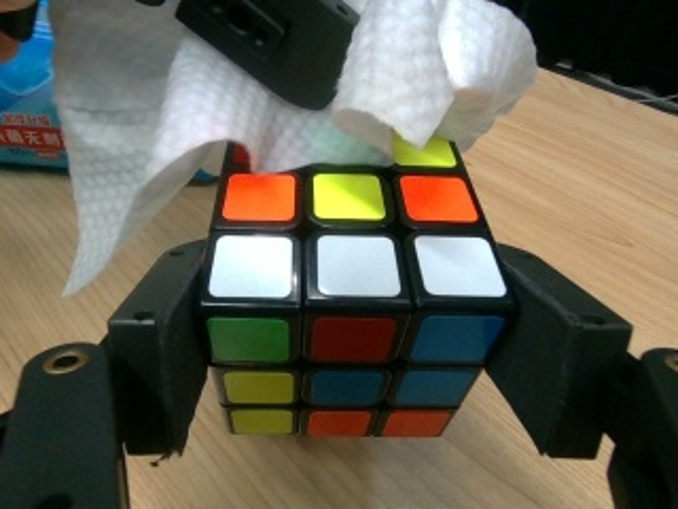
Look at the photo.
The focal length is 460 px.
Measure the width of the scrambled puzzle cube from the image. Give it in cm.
5.4
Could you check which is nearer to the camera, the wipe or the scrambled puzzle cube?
scrambled puzzle cube
